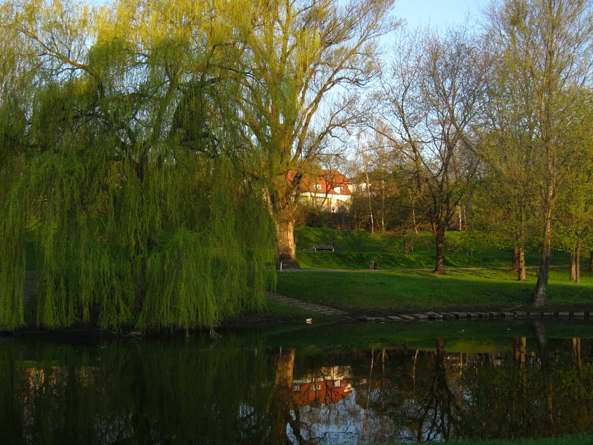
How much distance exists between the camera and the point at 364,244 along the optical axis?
47769 millimetres

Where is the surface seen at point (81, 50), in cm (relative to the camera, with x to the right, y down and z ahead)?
(-637, -509, 1660)

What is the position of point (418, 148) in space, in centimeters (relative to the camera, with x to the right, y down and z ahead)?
(672, -408, 3087)

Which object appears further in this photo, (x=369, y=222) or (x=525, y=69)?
(x=369, y=222)

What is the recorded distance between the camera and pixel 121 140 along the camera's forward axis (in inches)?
643

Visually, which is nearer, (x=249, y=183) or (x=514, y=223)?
(x=249, y=183)

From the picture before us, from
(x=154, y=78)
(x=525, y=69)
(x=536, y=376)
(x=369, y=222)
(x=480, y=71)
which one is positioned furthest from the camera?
(x=369, y=222)

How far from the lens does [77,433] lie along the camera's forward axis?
9097mm

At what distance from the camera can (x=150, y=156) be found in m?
16.1

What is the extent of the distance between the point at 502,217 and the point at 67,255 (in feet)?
66.3

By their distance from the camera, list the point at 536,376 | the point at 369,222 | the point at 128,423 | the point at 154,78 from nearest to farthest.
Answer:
the point at 128,423 → the point at 536,376 → the point at 154,78 → the point at 369,222

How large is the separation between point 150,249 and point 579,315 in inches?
783

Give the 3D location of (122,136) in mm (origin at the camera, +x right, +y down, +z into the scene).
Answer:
(-5084, -2512, 16338)

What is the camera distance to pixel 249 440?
8905mm

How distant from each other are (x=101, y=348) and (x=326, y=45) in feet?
65.9

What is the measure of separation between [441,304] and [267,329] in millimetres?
9499

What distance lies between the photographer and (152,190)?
1607 centimetres

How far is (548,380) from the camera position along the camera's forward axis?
1308 cm

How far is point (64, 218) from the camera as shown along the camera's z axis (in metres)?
15.2

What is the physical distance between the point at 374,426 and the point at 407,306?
52.5ft

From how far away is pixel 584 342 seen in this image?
18.7 m

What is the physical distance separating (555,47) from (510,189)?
6.47 metres

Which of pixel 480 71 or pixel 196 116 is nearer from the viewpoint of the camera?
pixel 196 116
